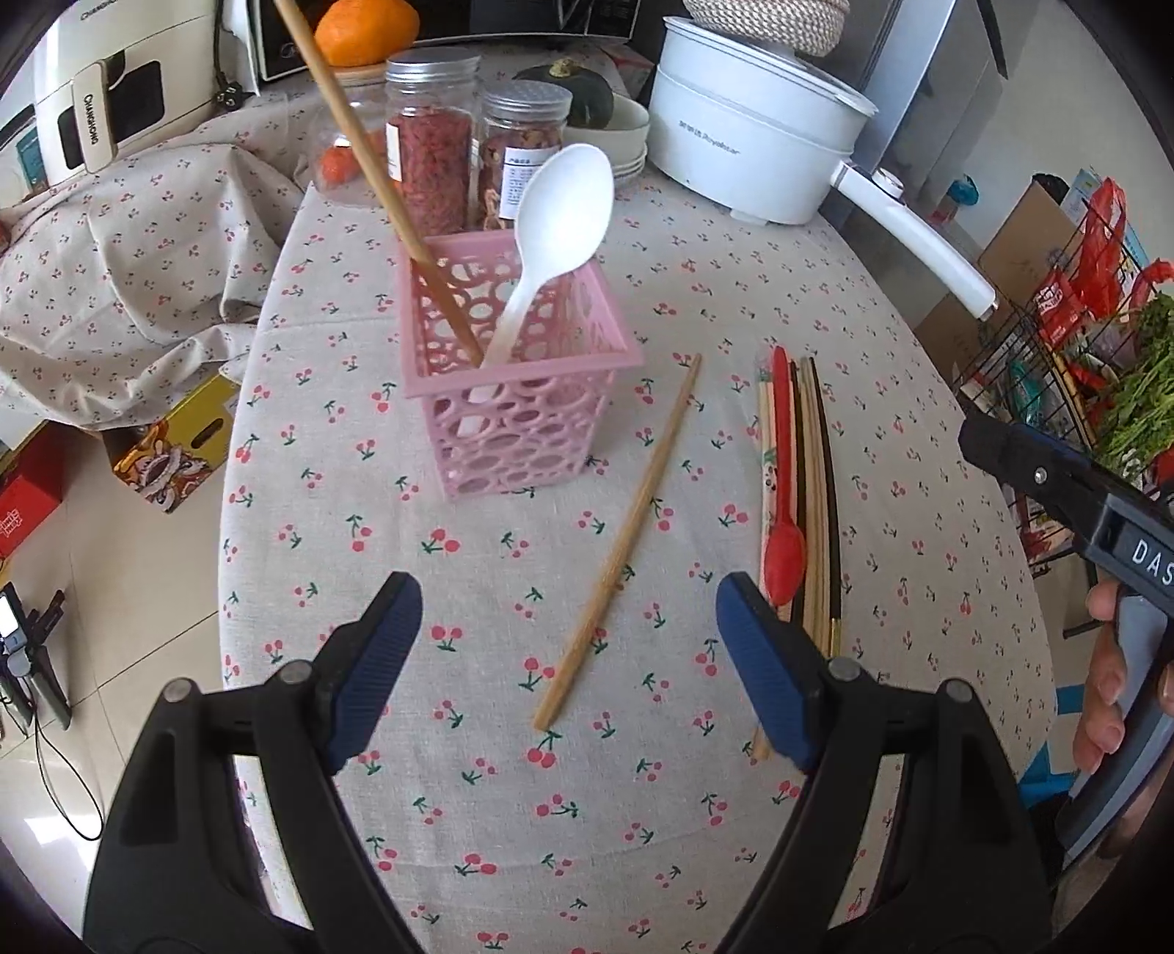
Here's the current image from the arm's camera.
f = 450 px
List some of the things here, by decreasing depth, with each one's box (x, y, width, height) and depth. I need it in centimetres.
- white bowl: [564, 95, 85, 74]; 30.0 cm
- glass jar: [307, 64, 79, 143]; 29.6 cm
- green pumpkin: [514, 58, 100, 71]; 29.1 cm
- white electric pot: [648, 18, 348, 300]; 28.9 cm
- glass jar: [478, 80, 95, 150]; 22.3 cm
- red spoon: [764, 348, 42, 260]; 20.8 cm
- wooden chopstick: [798, 362, 24, 289]; 20.8 cm
- glass jar: [385, 48, 96, 188]; 18.7 cm
- pink plastic basket: [398, 231, 245, 267]; 16.6 cm
- white spoon: [458, 144, 156, 293]; 14.9 cm

